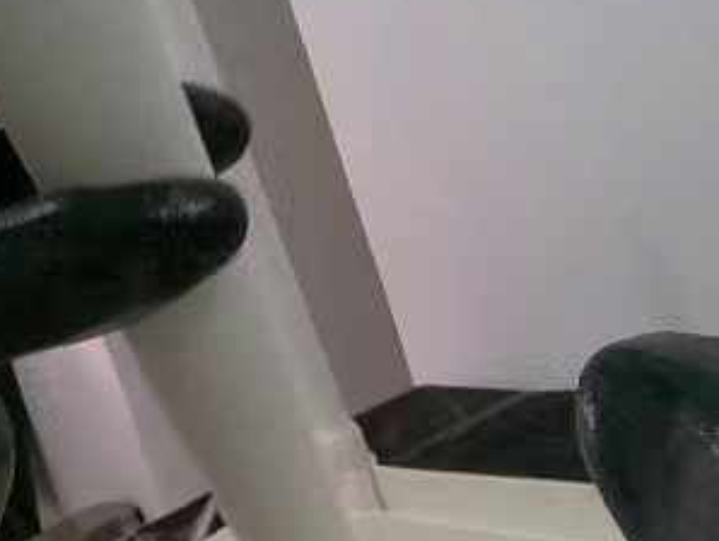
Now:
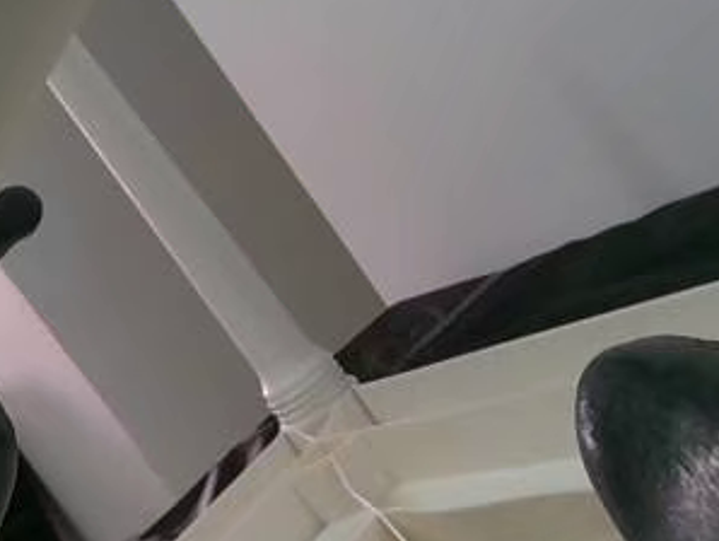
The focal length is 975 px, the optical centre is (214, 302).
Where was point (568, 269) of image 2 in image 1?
hidden
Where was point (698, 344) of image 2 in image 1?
on the gripper
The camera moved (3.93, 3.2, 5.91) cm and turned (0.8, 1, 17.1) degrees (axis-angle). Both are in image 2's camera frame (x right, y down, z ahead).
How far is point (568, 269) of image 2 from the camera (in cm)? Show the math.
In image 1: hidden, so can't triangulate
Estimated depth ≈ 69.2 cm
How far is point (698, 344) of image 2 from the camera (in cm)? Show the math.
In image 1: it moves with the camera, so can't triangulate
Estimated depth ≈ 9.2 cm
